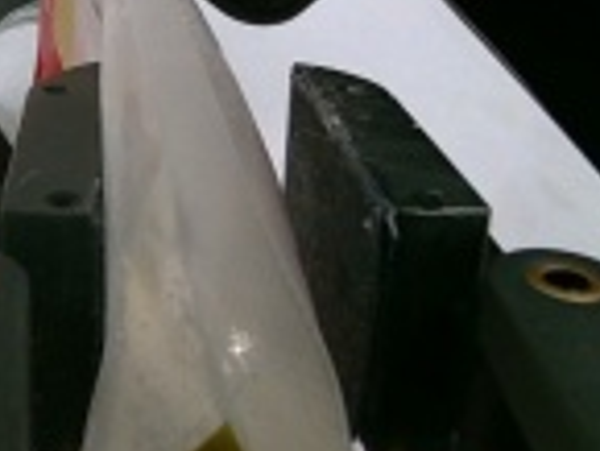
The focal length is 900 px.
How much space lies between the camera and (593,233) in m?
0.493

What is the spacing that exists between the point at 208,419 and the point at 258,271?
0.053 ft

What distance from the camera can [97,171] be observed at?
0.084 meters

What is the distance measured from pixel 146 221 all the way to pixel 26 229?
13 mm

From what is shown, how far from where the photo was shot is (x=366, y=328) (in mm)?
87

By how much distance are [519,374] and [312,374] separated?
1.9 centimetres

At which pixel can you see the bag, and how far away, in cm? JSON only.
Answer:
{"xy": [208, 316], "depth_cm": 8.3}

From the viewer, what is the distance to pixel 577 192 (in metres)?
0.497

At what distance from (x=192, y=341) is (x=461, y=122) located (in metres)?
0.393

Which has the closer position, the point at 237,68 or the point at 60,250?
the point at 60,250

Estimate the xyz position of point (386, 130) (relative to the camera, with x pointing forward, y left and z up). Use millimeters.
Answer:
(97, -9, 10)

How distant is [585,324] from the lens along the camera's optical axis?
0.252 feet

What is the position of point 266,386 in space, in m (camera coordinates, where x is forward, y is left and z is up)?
(0.082, 0.003, -0.014)

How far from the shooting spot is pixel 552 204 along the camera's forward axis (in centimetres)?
48.0

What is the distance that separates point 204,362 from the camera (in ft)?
0.264

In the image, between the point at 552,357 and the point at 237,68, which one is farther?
the point at 237,68

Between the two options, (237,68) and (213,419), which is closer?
(213,419)

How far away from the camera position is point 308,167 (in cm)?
10.4
